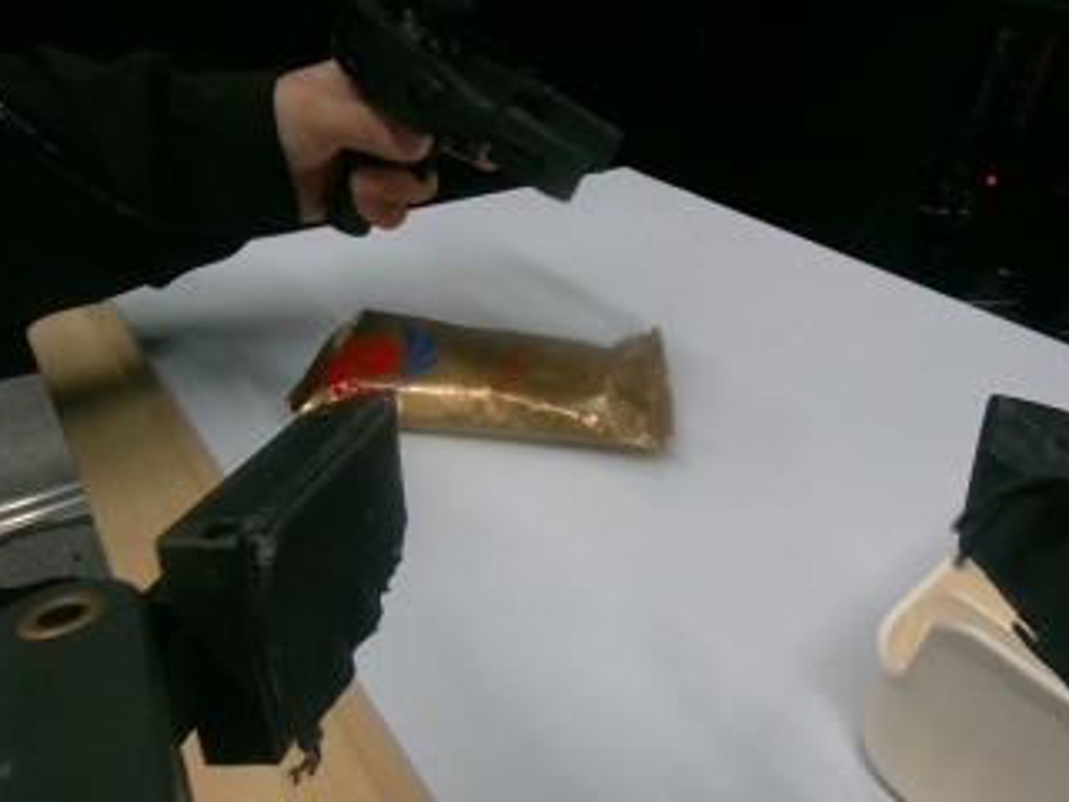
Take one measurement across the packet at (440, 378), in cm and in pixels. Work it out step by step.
Real size ≈ 19.2 cm
Edges: (310, 370), (670, 393)
Apparent size = √((670 − 310)² + (393 − 370)²) = 361 px
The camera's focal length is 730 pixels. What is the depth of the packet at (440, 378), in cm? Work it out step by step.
Distance = focal length × real size ÷ apparent size = 730 × 19.2 ÷ 361 = 38.8 cm
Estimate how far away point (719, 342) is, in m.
0.475
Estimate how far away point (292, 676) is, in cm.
6.6
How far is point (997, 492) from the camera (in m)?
0.089
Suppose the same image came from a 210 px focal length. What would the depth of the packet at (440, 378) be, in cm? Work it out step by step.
Distance = focal length × real size ÷ apparent size = 210 × 19.2 ÷ 361 = 11.2 cm
